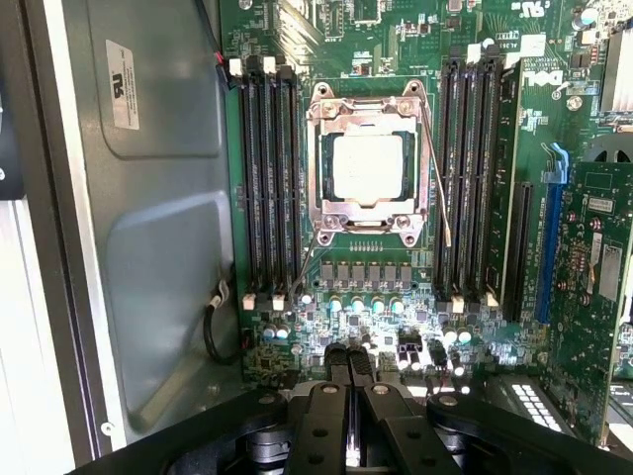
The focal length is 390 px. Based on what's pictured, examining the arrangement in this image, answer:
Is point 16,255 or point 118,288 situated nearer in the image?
point 118,288

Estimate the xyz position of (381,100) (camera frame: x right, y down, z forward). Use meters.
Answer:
(0.039, -0.085, 0.234)

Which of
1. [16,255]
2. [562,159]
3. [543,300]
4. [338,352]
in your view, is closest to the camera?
[338,352]

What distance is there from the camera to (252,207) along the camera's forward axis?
25.9 centimetres

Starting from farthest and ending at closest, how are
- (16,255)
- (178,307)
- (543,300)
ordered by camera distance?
(16,255), (543,300), (178,307)

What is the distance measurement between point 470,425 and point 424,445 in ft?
0.06

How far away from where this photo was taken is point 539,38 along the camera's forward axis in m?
0.22

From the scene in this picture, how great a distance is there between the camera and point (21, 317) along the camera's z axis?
33.2cm

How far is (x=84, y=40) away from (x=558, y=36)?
0.24 metres

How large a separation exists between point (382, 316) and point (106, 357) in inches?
7.32

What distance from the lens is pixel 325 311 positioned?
0.28 metres

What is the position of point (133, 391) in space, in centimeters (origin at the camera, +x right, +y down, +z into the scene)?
(-7.6, 6.2, 16.0)

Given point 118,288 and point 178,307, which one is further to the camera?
point 178,307

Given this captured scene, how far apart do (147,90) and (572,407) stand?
273mm

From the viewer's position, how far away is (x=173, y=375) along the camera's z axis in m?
0.19

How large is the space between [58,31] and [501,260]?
0.22 m

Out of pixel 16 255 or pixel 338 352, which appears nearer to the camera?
pixel 338 352

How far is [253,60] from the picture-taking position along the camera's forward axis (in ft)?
0.74

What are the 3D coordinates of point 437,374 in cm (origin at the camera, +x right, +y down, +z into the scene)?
(8.6, 9.4, 27.4)

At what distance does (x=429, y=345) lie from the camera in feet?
0.89

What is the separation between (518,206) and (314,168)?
12.8cm

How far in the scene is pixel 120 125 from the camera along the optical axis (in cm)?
14.6

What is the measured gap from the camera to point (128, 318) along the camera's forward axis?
0.16 m
